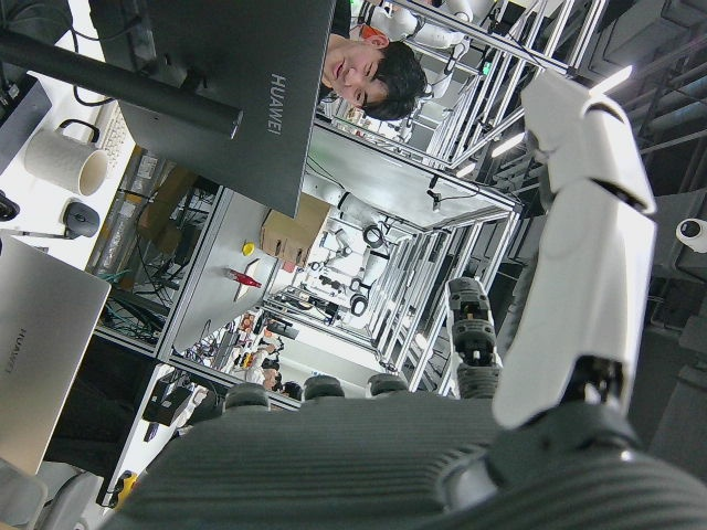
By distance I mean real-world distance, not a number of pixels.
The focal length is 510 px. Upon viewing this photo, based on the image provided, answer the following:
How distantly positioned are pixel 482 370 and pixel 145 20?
2.154 feet

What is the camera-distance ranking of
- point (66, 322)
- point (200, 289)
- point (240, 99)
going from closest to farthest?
point (240, 99), point (66, 322), point (200, 289)

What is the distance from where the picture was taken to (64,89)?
824 millimetres

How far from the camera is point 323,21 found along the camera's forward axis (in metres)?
0.555

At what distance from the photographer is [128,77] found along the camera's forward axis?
2.061 ft

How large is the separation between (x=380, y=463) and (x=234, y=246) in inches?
99.22

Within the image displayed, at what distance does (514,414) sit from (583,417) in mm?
13

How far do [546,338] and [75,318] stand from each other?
828 mm

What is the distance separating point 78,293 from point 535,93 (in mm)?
803

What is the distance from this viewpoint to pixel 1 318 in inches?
31.19

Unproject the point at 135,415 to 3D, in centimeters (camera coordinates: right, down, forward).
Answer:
(-92.4, 62.0, 215.5)

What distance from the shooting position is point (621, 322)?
8.5 cm

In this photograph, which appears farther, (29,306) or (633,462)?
(29,306)

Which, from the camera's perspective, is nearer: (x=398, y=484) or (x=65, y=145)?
(x=398, y=484)

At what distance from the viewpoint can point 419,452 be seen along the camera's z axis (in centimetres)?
9.4

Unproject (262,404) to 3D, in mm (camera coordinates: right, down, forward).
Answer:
(-29, 42, 159)

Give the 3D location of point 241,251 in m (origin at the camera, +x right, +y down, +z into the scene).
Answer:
(-0.604, -0.093, 2.730)

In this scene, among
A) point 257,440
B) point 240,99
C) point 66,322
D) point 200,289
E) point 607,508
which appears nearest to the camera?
point 607,508

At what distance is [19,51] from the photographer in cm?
61.5

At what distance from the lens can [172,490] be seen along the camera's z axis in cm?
8.6

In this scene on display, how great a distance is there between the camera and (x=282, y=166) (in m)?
0.791

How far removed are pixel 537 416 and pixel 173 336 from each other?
2190mm

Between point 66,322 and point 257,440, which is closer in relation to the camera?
point 257,440
